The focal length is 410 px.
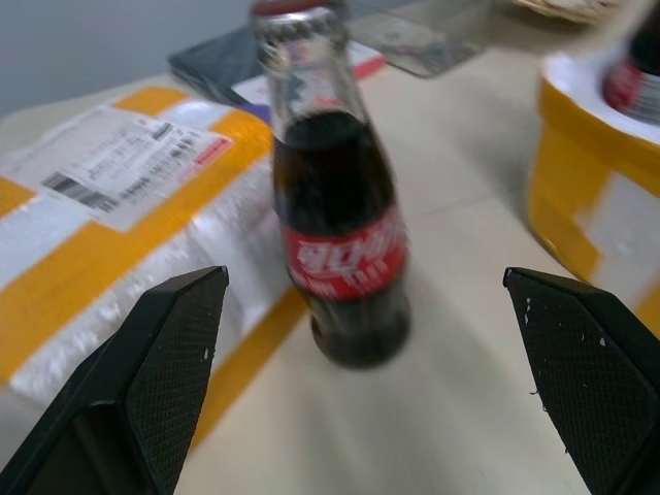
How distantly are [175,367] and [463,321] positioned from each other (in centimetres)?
18.8

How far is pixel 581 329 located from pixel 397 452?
0.143 metres

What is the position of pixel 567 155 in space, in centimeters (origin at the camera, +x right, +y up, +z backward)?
(12.0, 4.8, -20.2)

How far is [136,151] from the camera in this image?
0.755 feet

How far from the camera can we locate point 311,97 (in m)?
0.131

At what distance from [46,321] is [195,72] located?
406mm

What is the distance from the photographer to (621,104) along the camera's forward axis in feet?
0.596

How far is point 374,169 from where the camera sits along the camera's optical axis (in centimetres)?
14.8

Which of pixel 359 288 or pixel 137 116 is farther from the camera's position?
pixel 137 116

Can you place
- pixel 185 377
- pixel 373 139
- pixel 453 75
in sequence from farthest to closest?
pixel 453 75, pixel 373 139, pixel 185 377

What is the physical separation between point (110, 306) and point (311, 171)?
0.095 metres

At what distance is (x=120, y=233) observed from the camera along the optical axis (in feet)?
0.609

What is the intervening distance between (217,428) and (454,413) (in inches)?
4.75

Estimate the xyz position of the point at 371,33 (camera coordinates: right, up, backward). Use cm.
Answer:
(5.2, 26.6, -49.5)

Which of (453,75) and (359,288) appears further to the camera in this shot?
(453,75)

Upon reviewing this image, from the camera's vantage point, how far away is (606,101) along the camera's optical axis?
186 millimetres

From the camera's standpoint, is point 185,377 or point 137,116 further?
point 137,116

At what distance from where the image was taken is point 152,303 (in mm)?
75

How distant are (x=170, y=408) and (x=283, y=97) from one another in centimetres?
9.9

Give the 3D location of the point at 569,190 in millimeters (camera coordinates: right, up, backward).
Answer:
(125, 31, -209)

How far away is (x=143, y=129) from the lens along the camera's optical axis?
24.5 centimetres

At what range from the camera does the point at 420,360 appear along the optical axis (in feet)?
0.714

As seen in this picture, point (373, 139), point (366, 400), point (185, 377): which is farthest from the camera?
point (366, 400)
